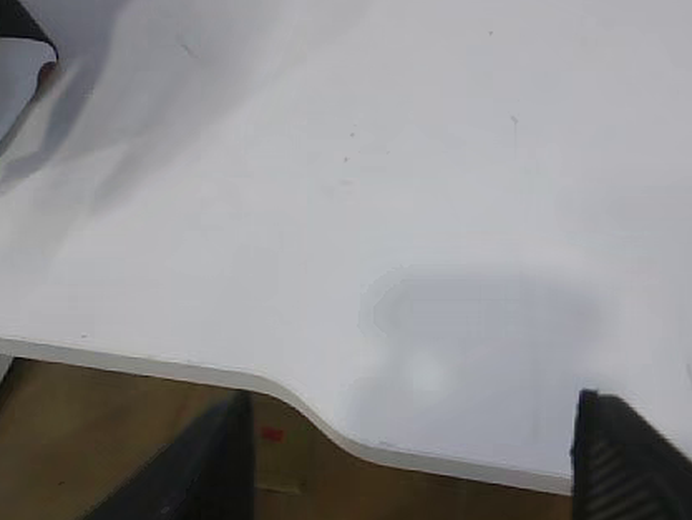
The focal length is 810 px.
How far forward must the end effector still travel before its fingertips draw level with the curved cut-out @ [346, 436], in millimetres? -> roughly 184 mm
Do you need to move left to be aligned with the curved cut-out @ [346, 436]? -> yes
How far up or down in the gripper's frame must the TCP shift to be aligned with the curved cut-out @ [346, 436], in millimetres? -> down by 127 mm
